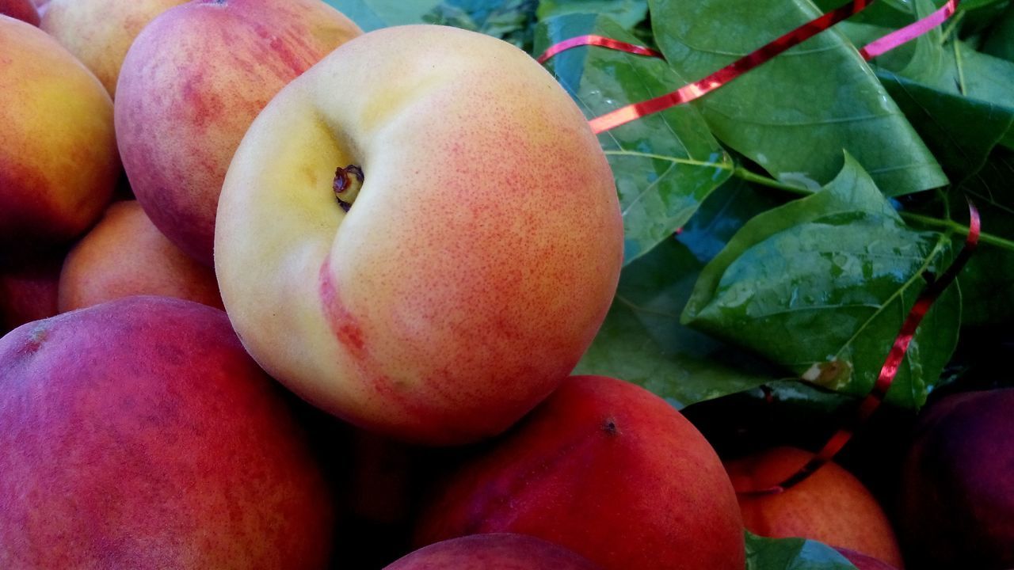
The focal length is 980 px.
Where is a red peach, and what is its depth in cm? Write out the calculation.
Location: (813, 504)
Opposite edges: (726, 468), (897, 541)
Size in the image = √((897 − 726)² + (541 − 468)²) = 186 px
Actual size ≈ 4.4 cm
Depth = focal length × actual size / size in the image = 980 × 4.4 / 186 = 23.2 cm
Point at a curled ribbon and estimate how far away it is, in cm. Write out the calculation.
Location: (888, 363)
Opposite edges: (775, 493), (980, 221)
Size in the image = √((980 − 775)² + (493 − 221)²) = 341 px
Actual size ≈ 8.3 cm
Depth = focal length × actual size / size in the image = 980 × 8.3 / 341 = 23.9 cm
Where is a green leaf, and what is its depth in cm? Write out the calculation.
Location: (830, 290)
Opposite edges: (707, 266), (958, 317)
Size in the image = √((958 − 707)² + (317 − 266)²) = 256 px
Actual size ≈ 6.2 cm
Depth = focal length × actual size / size in the image = 980 × 6.2 / 256 = 23.7 cm
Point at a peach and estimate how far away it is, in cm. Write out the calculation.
Location: (418, 237)
Opposite edges: (394, 435), (446, 29)
Size in the image = √((446 − 394)² + (435 − 29)²) = 409 px
Actual size ≈ 6.8 cm
Depth = focal length × actual size / size in the image = 980 × 6.8 / 409 = 16.3 cm
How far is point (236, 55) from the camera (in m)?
0.204
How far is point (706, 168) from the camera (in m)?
0.259
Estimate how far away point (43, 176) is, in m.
0.230
